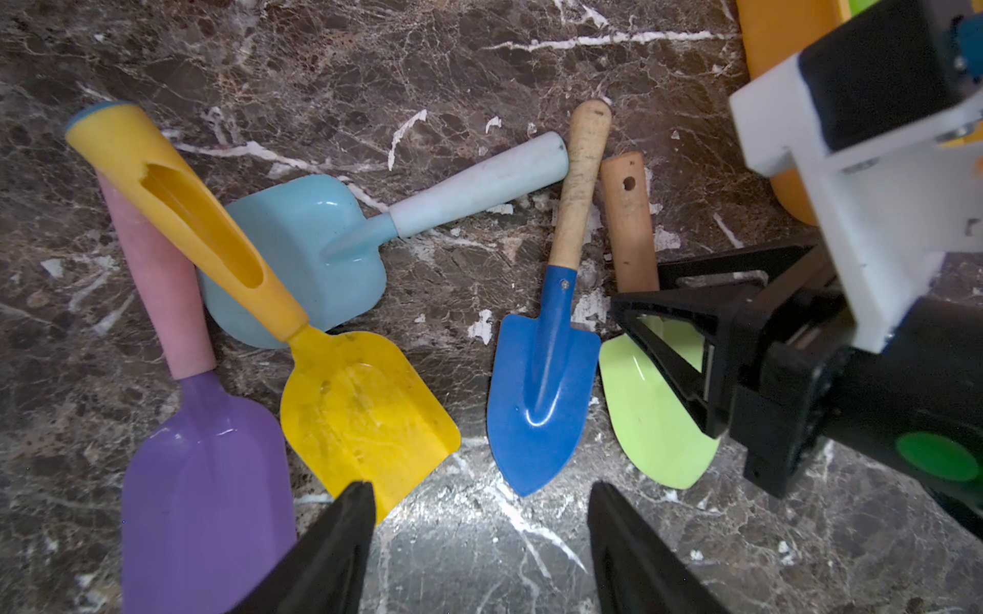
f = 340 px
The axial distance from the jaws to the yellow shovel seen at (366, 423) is 77 millimeters.
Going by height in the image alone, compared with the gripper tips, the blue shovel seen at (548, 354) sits higher.
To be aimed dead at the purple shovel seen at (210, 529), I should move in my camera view down.
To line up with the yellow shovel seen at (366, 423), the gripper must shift left.
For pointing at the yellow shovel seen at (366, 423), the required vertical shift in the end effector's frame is down.
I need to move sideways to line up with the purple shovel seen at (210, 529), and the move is 122 millimeters left.
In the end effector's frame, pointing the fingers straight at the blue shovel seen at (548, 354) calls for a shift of 39 millimeters right and 26 millimeters down.
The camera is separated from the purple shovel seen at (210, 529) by 155 millimeters.
